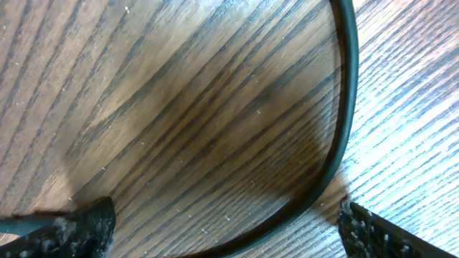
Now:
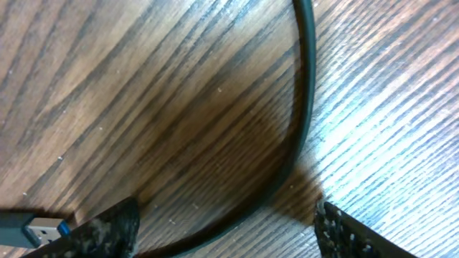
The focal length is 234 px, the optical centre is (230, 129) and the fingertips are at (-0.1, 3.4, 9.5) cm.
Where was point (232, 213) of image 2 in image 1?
[262, 226]
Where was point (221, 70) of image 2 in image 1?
[261, 93]
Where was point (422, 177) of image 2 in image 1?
[455, 202]
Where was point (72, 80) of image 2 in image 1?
[118, 98]
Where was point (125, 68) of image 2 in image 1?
[169, 89]
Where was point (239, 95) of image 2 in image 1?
[277, 117]
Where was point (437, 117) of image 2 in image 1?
out of view
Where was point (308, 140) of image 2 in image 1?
[342, 161]
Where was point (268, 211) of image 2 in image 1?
[297, 225]
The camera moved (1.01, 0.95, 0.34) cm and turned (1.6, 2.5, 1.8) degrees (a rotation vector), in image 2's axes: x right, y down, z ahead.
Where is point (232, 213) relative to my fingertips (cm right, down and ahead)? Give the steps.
In image 1: (262, 226)
Lens distortion: small
Without the rotation = (262, 226) rotated by (-1.6, -2.5, -1.8) degrees = (255, 232)
Shift in x = 255 - 232 = 23 px
Pixels from centre = 255 - 230 = 25 px
Depth = (focal length · move right - pixels from centre · move ahead) / shift = (234 · 1.01 - 25 · 0.34) / 23 = (236.34 - 8.5) / 23 = 227.84 / 23 = 9.9 cm
Right of the camera = (x - centre x) · depth / focal length = (232 - 230) · 9.9 / 234 = 0.1 cm
Down from the camera = (y - centre y) · depth / focal length = (213 - 129) · 9.9 / 234 = 3.6 cm
Offset = (right, down, depth) - fingertips = (0.1, 3.6, 9.9) - (-0.1, 3.4, 9.5) = (0.2, 0.2, 0.4) cm
Between the fingers? yes
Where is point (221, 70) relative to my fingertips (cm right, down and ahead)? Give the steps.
In image 1: (261, 93)
Lens distortion: small
Without the rotation = (261, 93) rotated by (-1.6, -2.5, -1.8) degrees = (250, 99)
Shift in x = 250 - 221 = 29 px
Pixels from centre = 250 - 230 = 20 px
Depth = (focal length · move right - pixels from centre · move ahead) / shift = (234 · 1.01 - 20 · 0.34) / 29 = (236.34 - 6.8) / 29 = 229.54 / 29 = 7.9 cm
Right of the camera = (x - centre x) · depth / focal length = (221 - 230) · 7.9 / 234 = -0.3 cm
Down from the camera = (y - centre y) · depth / focal length = (70 - 129) · 7.9 / 234 = -2.0 cm
Offset = (right, down, depth) - fingertips = (-0.3, -2.0, 7.9) - (-0.1, 3.4, 9.5) = (-0.2, -5.4, -1.6) cm
Between the fingers? no
